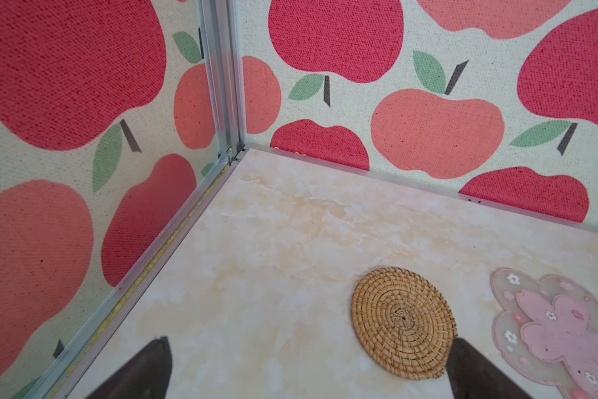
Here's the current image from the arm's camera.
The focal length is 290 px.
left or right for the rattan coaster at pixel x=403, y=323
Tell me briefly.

Right, no doubt.

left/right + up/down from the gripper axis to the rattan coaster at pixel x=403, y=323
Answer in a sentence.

Move the gripper 96 mm to the right and 158 mm down.

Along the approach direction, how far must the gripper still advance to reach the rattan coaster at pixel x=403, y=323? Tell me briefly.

139 mm in the pointing direction.

